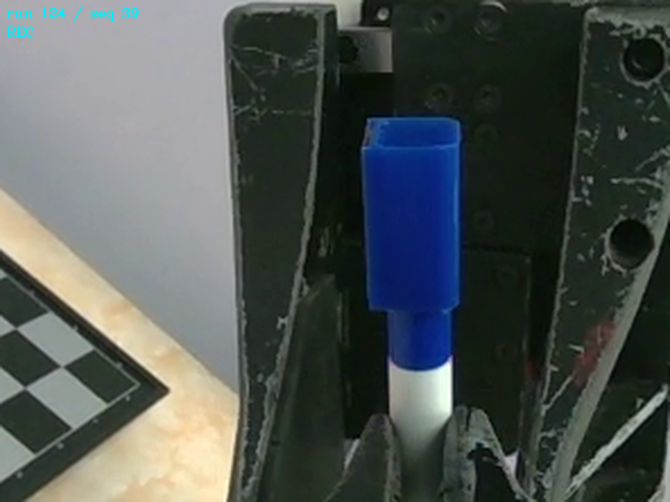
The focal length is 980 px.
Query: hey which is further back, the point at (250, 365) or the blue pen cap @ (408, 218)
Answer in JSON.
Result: {"answer": "point at (250, 365)"}
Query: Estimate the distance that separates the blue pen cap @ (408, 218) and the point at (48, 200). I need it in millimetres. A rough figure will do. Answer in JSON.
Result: {"answer_mm": 727}
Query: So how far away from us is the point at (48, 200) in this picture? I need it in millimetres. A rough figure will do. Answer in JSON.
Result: {"answer_mm": 812}
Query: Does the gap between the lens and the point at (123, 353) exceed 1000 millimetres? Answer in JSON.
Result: {"answer": false}
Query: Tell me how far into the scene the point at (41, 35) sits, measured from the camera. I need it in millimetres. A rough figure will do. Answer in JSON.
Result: {"answer_mm": 789}
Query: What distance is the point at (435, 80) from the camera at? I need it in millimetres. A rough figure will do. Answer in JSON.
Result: {"answer_mm": 196}
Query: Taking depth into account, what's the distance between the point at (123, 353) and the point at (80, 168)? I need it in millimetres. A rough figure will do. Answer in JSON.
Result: {"answer_mm": 218}
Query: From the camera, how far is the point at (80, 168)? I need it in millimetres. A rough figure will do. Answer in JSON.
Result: {"answer_mm": 798}
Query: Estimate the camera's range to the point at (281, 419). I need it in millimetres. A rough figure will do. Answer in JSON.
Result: {"answer_mm": 174}
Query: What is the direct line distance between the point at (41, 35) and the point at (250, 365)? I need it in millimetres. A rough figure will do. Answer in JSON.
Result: {"answer_mm": 670}
